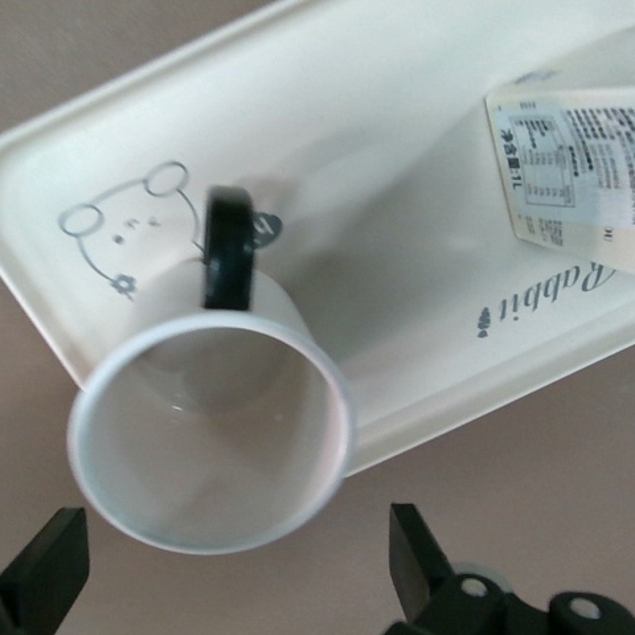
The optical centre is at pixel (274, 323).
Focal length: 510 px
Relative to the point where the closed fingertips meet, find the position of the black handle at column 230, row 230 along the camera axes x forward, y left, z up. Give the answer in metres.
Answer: (-0.001, 0.003, 0.092)
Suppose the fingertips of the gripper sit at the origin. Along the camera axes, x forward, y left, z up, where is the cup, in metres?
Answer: (0.085, 0.020, 0.010)
